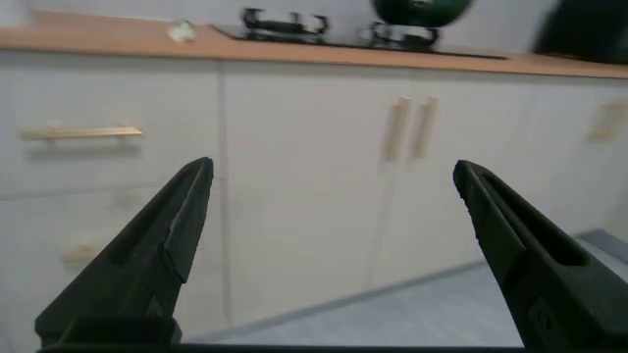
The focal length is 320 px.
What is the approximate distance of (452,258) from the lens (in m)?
1.271

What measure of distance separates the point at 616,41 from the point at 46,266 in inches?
72.56

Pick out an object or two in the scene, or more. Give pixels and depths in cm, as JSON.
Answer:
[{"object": "cabinet fronts", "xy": [293, 147], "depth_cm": 70.7}]

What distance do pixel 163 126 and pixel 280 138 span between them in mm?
226

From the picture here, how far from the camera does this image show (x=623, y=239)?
154.4 centimetres

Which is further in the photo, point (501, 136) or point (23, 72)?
point (501, 136)

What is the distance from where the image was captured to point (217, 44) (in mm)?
538

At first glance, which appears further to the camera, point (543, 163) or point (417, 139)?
point (543, 163)

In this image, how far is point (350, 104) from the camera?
71.4cm

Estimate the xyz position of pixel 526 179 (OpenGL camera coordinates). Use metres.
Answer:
(0.817, -0.016, -1.207)

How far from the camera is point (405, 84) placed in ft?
2.446

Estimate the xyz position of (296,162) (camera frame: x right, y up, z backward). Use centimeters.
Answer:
(-3.2, 3.0, -73.0)

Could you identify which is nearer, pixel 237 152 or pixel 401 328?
pixel 237 152

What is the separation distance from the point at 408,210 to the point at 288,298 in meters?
0.456

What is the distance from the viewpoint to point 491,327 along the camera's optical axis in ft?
3.511

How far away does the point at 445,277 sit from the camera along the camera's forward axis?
3.987 feet

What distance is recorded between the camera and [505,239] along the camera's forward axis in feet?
0.295

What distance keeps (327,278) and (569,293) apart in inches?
38.78
